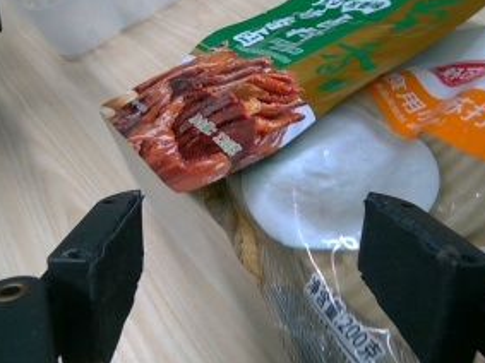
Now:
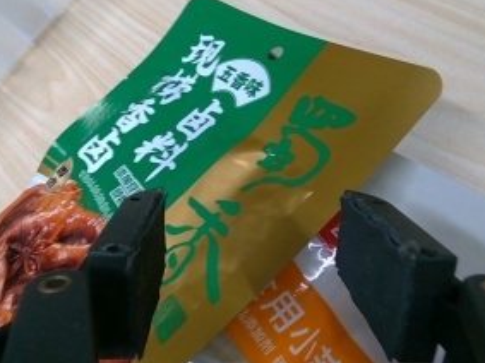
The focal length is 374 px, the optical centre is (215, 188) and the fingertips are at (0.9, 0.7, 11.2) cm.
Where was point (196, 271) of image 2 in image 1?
[351, 67]
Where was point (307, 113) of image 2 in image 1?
[425, 5]
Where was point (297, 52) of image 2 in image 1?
out of view
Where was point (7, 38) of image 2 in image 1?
out of view
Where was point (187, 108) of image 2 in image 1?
[322, 19]
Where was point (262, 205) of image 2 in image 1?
[397, 39]
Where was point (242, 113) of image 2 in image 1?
[369, 16]
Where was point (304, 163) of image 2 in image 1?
[426, 21]
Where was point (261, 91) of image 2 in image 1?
[383, 5]
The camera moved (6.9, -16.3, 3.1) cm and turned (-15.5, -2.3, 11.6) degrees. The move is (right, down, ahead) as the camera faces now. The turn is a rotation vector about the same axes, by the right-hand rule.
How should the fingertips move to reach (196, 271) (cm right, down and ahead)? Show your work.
In image 1: (351, 67)
Lens distortion: small
Corrected for the turn = (351, 67) rotated by (15.5, 2.3, -11.6) degrees = (347, -94)
Parallax in y = -94 − 271 = -365 px
Pixels from centre = -94 − 188 = -282 px
Depth = (focal length × move down − pixels from centre × move ahead) / parallax = (374 × (-16.3) − (-282) × 3.1) / (-365) = (-6096.2 − (-874.2)) / (-365) = -5222 / (-365) = 14.3 cm
Right of the camera = (x − centre x) × depth / focal length = (196 − 215) × 14.3 / 374 = -0.7 cm
Down from the camera = (y − centre y) × depth / focal length = (271 − 188) × 14.3 / 374 = 3.2 cm
From the fingertips = (right, down, depth) − fingertips = (-0.7, 3.2, 14.3) − (0.9, 0.7, 11.2) = (-1.6, 2.5, 3.1) cm
Would closing now pinch that exact spot? no
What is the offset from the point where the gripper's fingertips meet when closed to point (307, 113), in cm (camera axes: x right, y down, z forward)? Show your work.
In image 1: (425, 5)
Lens distortion: small
Corrected for the turn = (425, 5) rotated by (15.5, 2.3, -11.6) degrees = (432, -206)
Parallax in y = -206 − 113 = -319 px
Pixels from centre = -206 − 188 = -394 px
Depth = (focal length × move down − pixels from centre × move ahead) / parallax = (374 × (-16.3) − (-394) × 3.1) / (-319) = (-6096.2 − (-1221.4)) / (-319) = -4874.8 / (-319) = 15.3 cm
Right of the camera = (x − centre x) × depth / focal length = (307 − 215) × 15.3 / 374 = 3.8 cm
Down from the camera = (y − centre y) × depth / focal length = (113 − 188) × 15.3 / 374 = -3.1 cm
From the fingertips = (right, down, depth) − fingertips = (3.8, -3.1, 15.3) − (0.9, 0.7, 11.2) = (2.9, -3.8, 4.1) cm
Would closing now pinch that exact spot? no
